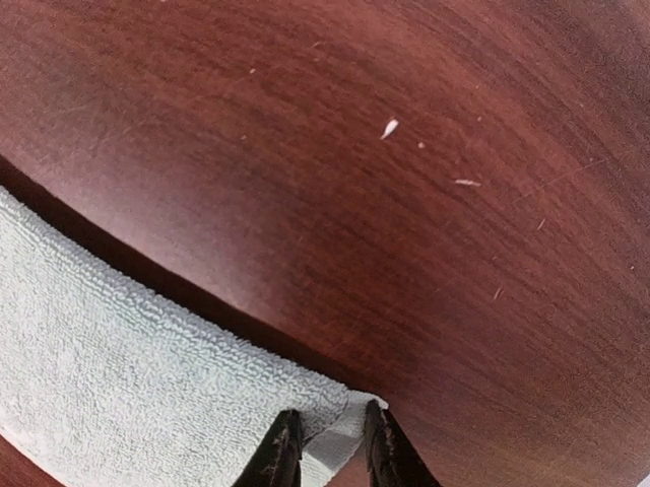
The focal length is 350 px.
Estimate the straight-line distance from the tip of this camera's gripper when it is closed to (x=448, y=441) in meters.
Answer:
0.041

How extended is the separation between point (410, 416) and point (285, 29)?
114 millimetres

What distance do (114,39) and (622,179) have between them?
0.157 m

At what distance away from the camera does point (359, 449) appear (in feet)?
0.322

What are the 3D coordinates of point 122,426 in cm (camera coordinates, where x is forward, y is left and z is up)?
(9.4, 7.3, -6.5)

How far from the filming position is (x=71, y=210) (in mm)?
82

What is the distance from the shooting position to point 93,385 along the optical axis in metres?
0.091

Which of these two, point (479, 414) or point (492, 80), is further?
point (479, 414)

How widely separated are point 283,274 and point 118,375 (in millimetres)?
65

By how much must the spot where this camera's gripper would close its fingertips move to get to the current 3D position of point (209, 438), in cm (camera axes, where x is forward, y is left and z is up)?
(0.1, 4.0, -0.9)

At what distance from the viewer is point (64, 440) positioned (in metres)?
0.097

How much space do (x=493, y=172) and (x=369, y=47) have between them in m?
0.044

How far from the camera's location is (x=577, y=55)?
7.2 cm

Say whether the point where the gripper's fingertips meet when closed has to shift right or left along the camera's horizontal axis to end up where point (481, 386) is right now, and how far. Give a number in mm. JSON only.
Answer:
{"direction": "right", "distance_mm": 46}

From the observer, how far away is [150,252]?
0.085 m

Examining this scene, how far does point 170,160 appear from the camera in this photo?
0.263 feet

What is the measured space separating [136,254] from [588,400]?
0.164 metres

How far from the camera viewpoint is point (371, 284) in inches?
3.40

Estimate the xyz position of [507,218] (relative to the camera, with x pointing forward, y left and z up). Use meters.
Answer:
(0.083, -0.047, 0.006)

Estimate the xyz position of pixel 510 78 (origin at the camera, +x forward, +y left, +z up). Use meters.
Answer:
(0.075, -0.047, 0.043)

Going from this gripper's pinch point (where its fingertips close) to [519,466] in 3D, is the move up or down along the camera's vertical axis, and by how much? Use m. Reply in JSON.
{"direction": "down", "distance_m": 0.036}

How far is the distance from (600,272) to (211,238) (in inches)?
4.59

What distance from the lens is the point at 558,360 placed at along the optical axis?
0.092 meters
